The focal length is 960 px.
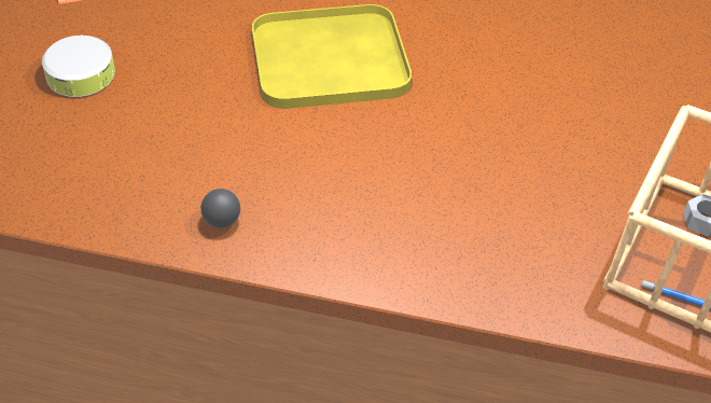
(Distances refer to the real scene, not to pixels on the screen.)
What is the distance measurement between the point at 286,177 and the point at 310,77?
0.172 metres

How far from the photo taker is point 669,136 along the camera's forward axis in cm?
98.6

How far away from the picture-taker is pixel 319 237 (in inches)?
40.66

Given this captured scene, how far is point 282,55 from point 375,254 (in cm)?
34.2

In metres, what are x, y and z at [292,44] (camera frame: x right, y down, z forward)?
(-0.082, -0.204, 1.245)

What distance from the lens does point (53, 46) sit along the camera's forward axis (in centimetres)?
117.9

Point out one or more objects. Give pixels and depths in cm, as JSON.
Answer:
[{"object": "nut", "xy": [709, 209], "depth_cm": 106.6}, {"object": "can", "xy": [79, 66], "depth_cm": 115.6}, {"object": "pen", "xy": [701, 302], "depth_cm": 98.3}]

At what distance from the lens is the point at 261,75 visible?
3.878ft

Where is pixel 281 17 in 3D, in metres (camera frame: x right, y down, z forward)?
(-0.098, -0.245, 1.274)

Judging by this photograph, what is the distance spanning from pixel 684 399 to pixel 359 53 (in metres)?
0.911

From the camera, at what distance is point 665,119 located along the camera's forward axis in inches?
46.22

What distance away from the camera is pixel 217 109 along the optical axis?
45.79 inches

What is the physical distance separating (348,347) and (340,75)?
0.691 metres

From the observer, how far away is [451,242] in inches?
40.69

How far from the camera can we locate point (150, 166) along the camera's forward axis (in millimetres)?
1096
